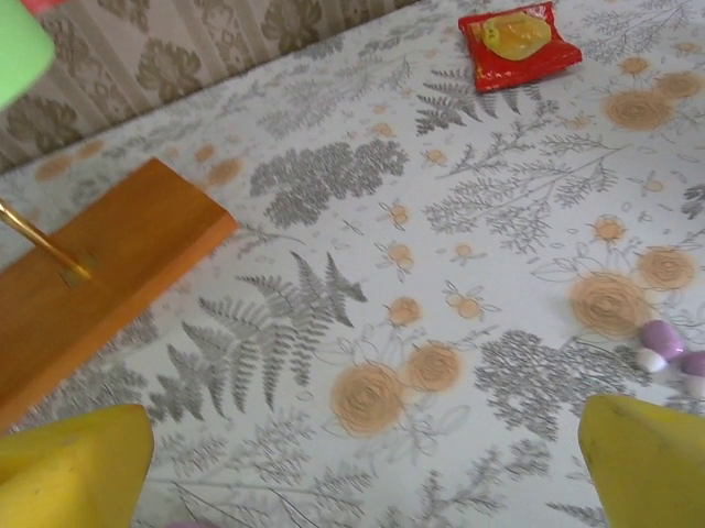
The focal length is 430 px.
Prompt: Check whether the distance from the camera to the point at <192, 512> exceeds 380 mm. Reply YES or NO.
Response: NO

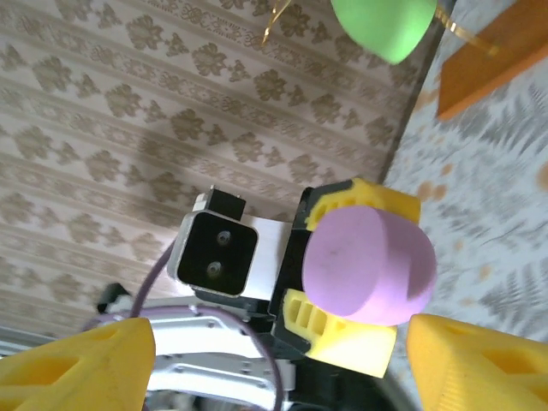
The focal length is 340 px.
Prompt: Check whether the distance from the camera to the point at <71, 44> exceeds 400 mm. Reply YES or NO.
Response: YES

